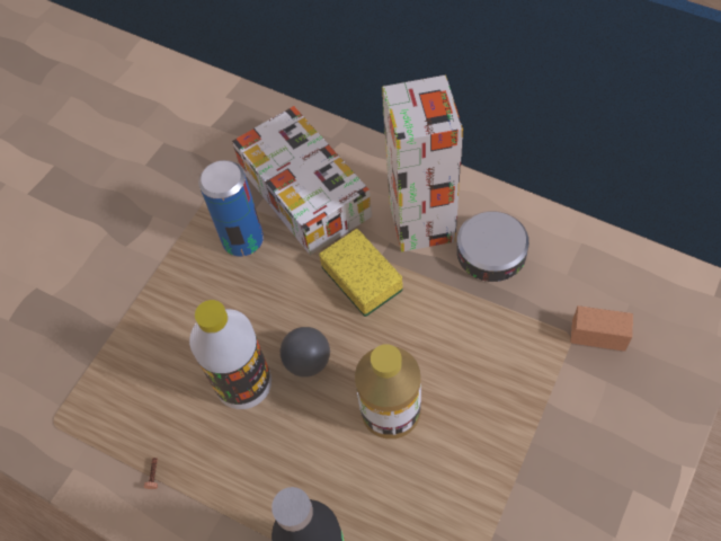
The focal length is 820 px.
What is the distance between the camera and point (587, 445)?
2.888ft

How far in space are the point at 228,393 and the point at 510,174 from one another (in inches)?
30.74

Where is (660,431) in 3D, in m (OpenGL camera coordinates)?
(0.323, -0.173, -0.883)

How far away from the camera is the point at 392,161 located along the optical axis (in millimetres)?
911

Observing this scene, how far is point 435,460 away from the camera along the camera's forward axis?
0.88m

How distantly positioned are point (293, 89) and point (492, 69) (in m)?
0.47

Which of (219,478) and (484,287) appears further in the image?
(484,287)

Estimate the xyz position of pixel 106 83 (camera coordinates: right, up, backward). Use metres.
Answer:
(-0.370, 0.271, -1.195)

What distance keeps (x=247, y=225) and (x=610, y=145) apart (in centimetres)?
62.7

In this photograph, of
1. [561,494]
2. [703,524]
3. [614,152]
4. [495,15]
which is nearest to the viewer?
[561,494]

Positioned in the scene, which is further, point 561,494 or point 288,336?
point 288,336

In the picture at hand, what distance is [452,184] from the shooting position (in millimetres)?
913

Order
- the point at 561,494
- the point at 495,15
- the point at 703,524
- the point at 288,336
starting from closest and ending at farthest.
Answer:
the point at 561,494, the point at 288,336, the point at 495,15, the point at 703,524

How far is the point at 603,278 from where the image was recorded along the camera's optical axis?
3.217 ft

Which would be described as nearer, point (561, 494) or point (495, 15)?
point (561, 494)

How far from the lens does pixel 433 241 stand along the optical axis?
1010mm

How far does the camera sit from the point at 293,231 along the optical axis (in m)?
1.03

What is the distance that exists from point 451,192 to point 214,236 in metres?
0.32

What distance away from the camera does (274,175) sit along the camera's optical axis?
1.01m

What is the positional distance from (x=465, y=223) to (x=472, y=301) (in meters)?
0.10

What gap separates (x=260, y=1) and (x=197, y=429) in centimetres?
84.0

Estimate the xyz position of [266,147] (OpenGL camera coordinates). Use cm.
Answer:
(-11.9, 15.6, -103.6)

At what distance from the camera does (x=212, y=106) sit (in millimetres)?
1160
